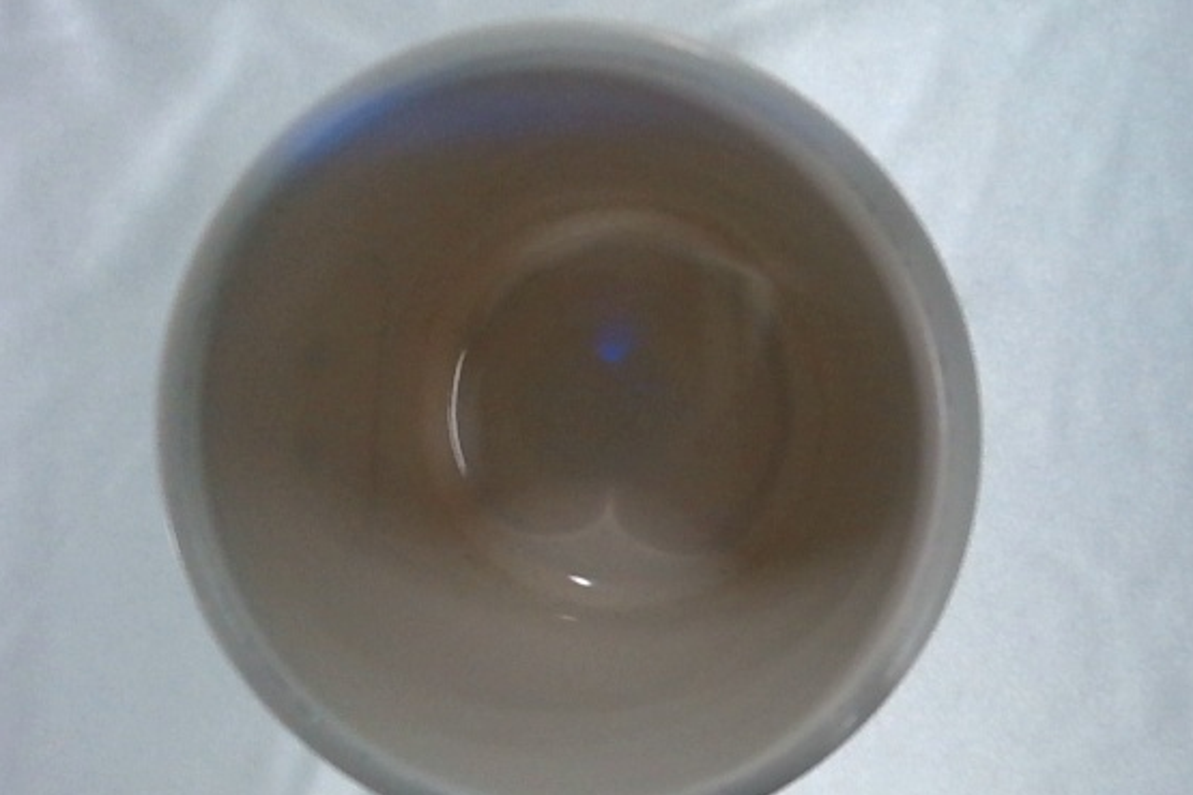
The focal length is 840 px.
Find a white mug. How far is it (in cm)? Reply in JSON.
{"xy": [570, 409], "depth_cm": 17.8}
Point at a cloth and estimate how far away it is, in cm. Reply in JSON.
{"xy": [1120, 742], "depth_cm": 25.1}
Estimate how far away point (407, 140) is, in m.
0.121
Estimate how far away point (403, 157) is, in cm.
12.4
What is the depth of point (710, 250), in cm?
17.1
